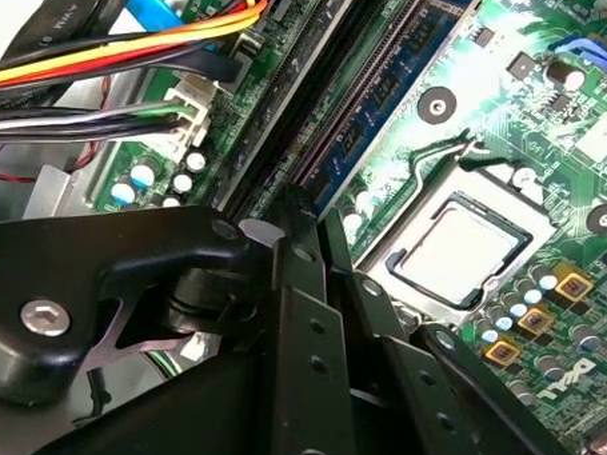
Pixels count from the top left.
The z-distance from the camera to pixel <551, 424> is 0.242m.
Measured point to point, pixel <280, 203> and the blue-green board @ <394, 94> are 0.045m apart.
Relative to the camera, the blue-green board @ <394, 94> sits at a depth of 0.156m.
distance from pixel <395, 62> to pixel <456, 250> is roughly 0.070m
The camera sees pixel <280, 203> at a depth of 0.160m.
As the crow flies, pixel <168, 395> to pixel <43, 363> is 0.018m.
